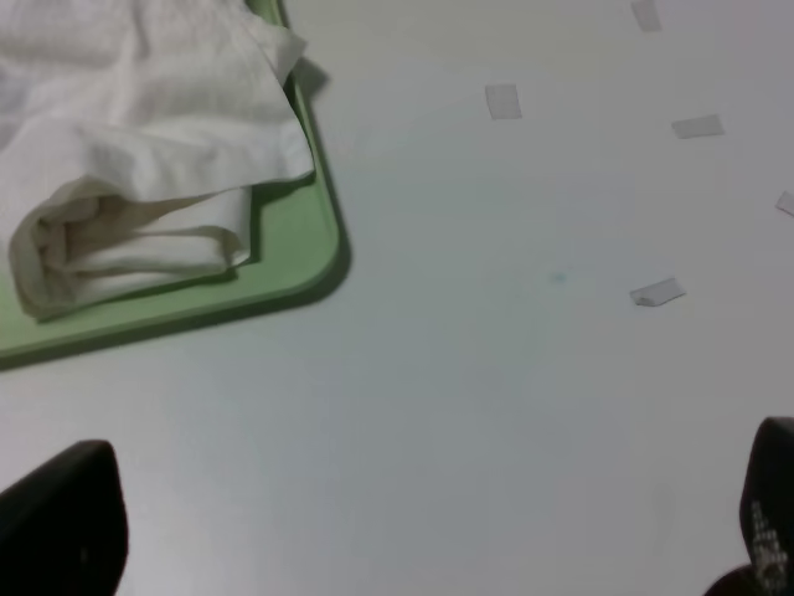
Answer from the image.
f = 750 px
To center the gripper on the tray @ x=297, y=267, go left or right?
left
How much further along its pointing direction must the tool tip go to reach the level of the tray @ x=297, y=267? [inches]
11.2
